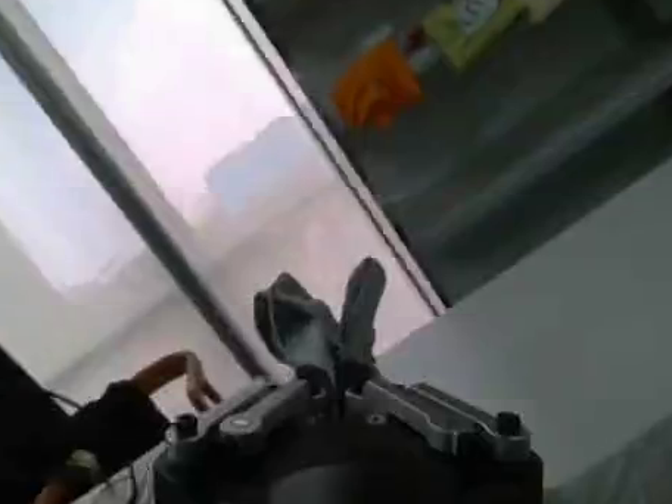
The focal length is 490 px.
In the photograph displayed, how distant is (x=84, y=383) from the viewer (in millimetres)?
1880

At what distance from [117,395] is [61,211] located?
0.707 m

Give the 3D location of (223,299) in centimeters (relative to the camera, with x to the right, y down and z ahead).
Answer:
(-43.1, 18.2, 182.5)

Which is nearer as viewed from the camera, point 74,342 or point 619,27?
point 619,27

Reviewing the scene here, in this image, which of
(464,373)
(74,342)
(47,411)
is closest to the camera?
(464,373)

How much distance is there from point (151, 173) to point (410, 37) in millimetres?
1025

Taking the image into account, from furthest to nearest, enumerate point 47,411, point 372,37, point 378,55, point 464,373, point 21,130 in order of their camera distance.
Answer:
point 21,130 → point 372,37 → point 378,55 → point 47,411 → point 464,373

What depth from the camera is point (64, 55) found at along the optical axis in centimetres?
159.8

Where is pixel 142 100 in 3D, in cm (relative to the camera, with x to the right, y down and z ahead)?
(-67.5, -52.5, 164.2)

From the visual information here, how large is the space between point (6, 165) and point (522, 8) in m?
1.727

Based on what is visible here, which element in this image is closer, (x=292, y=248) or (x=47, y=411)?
(x=47, y=411)

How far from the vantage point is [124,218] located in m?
1.752

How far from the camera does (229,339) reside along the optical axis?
1843mm

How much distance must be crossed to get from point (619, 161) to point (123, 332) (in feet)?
5.990

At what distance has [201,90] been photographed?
64.19 inches

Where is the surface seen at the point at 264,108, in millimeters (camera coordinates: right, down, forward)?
(-247, -490, 1646)

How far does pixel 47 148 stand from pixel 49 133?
0.053 metres

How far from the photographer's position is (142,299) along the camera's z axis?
182.5 centimetres

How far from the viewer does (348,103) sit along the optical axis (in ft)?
3.662

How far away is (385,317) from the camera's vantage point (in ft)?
5.921

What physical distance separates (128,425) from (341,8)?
1.499 m

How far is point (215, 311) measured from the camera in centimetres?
183.6

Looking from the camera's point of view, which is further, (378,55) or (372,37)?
(372,37)
